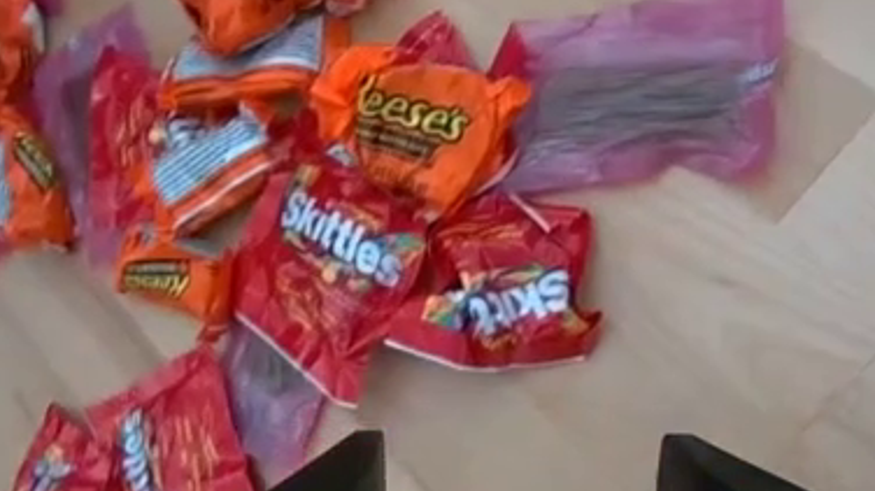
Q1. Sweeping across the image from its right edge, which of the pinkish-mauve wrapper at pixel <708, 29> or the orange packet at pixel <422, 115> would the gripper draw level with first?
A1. The pinkish-mauve wrapper.

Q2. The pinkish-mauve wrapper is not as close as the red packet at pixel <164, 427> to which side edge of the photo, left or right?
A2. Left.

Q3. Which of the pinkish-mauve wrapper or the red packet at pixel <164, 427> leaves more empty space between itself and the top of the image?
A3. The red packet.

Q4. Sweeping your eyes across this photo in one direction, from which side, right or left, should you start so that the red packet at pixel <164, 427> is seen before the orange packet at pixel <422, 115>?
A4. Left.

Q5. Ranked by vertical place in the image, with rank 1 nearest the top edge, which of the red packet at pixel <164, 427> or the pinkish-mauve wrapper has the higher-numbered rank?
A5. The red packet.

